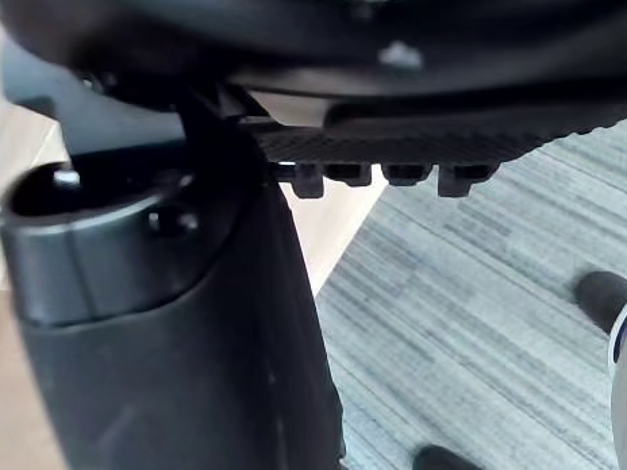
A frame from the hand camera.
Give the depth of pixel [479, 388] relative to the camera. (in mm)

566 mm or so.

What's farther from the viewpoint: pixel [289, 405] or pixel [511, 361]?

The farther one is pixel [511, 361].

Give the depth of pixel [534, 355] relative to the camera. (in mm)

544 mm, roughly.

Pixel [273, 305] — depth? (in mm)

I'd estimate 66 mm.

